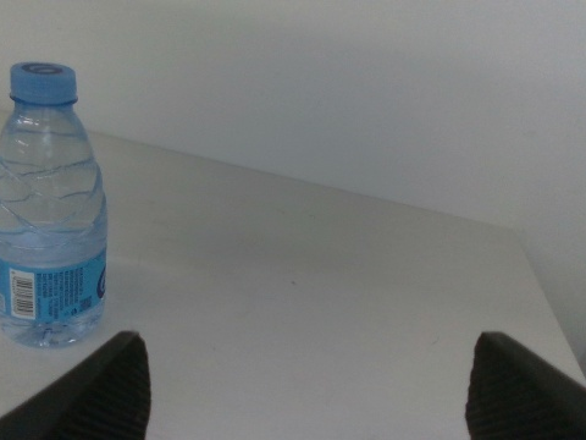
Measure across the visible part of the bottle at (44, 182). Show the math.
Physical span ≈ 16.8 cm
Opposite edges: (41, 62), (50, 346)
Span in pixels = sqrt((50 - 41)^2 + (346 - 62)^2) = 284 px
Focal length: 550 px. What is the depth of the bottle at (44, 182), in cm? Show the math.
Distance = focal length * physical span / span in pixels = 550 * 16.8 / 284 = 32.5 cm
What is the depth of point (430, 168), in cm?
63.5
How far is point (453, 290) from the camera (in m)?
0.50
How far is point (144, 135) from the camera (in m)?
0.66
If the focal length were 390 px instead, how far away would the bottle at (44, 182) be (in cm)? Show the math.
Distance = focal length * physical span / span in pixels = 390 * 16.8 / 284 = 23.1 cm
